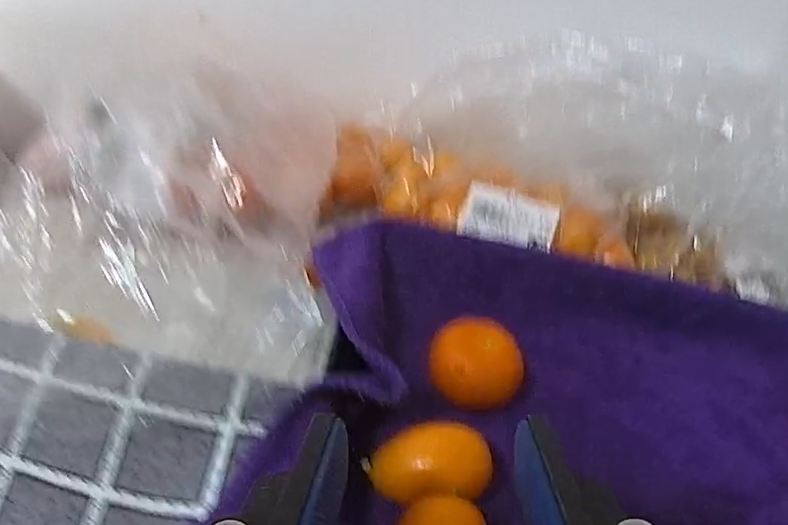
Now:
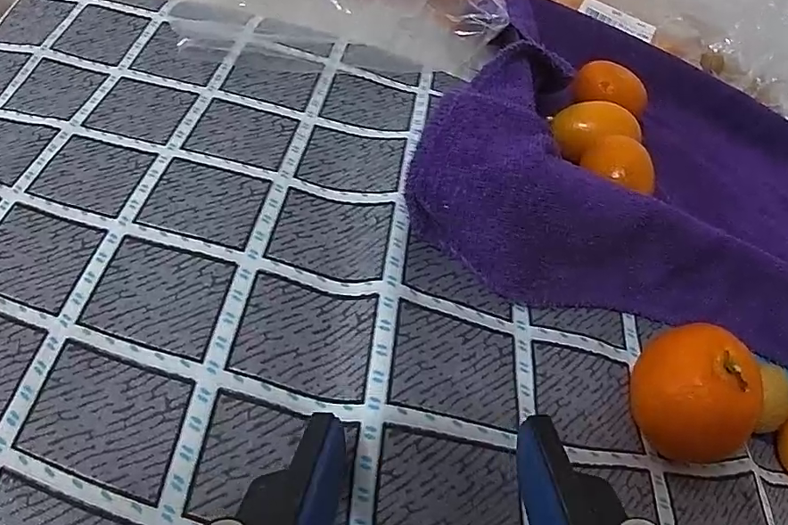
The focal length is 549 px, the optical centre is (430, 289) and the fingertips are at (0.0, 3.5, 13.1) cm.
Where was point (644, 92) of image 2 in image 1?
[517, 359]
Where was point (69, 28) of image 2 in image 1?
out of view
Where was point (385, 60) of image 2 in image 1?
[192, 379]
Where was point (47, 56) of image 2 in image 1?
out of view
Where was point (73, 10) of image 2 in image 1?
out of view
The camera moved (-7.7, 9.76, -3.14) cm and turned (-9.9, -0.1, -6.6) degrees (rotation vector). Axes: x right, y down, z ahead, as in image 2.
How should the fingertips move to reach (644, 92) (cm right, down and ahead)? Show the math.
Same point in image 1: (517, 359)
Lens distortion: too large to triangulate
Depth by eye ≈ 25.9 cm
Right of the camera ≈ 11.2 cm
Down from the camera ≈ -10.3 cm
From the fingertips = (right, down, depth) - fingertips = (11.2, -10.3, 25.9) - (0.0, 3.5, 13.1) = (11.2, -13.8, 12.8) cm
Between the fingers? no
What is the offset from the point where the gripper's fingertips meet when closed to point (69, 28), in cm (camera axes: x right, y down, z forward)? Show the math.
Same point in image 1: out of view, so can't triangulate
Depth by eye ≈ 18.6 cm
Right of the camera ≈ -16.1 cm
Down from the camera ≈ -11.7 cm
From the fingertips = (right, down, depth) - fingertips = (-16.1, -11.7, 18.6) - (0.0, 3.5, 13.1) = (-16.1, -15.2, 5.5) cm
Between the fingers? no
